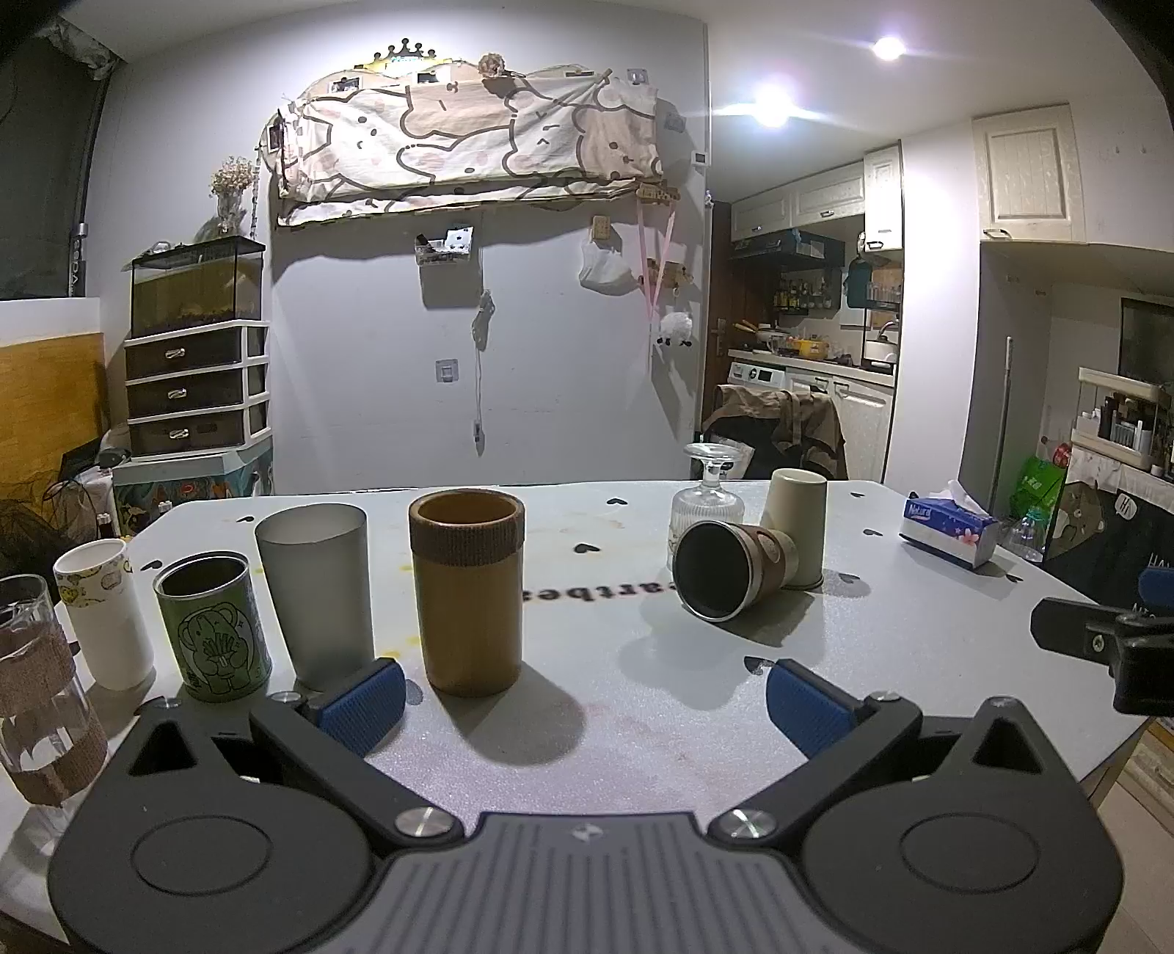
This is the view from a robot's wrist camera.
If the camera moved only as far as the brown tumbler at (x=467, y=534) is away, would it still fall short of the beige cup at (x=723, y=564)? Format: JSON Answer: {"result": "yes"}
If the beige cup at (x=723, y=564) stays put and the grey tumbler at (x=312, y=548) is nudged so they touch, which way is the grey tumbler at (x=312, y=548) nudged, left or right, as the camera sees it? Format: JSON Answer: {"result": "right"}
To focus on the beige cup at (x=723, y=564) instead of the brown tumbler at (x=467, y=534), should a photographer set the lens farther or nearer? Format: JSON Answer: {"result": "farther"}
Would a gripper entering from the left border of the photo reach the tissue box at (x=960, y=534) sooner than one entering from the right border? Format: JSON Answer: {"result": "no"}
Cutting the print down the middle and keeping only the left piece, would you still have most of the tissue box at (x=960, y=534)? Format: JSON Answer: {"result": "no"}
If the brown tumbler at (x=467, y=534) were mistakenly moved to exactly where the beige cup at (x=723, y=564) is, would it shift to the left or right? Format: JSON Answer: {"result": "right"}
